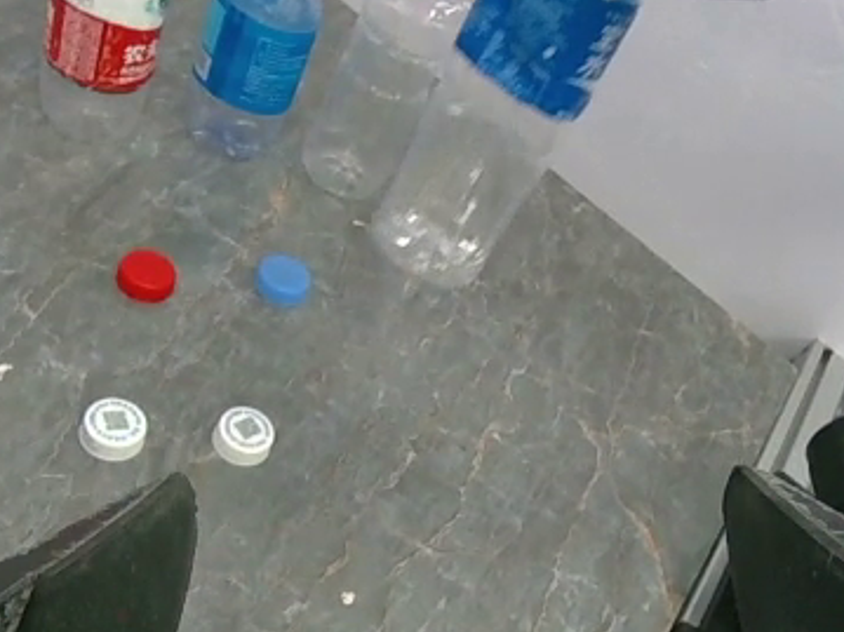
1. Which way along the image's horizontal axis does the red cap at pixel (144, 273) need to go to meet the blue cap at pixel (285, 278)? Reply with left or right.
Right
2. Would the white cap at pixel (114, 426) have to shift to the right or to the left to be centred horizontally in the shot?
Right
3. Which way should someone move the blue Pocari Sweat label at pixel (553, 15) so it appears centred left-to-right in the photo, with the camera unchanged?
Left
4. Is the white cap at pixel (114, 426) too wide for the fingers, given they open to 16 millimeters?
Yes
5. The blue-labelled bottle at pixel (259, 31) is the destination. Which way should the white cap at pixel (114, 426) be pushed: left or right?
Right
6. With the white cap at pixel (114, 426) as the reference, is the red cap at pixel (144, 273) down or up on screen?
Up
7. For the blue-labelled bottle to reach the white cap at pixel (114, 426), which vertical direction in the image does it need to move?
Down
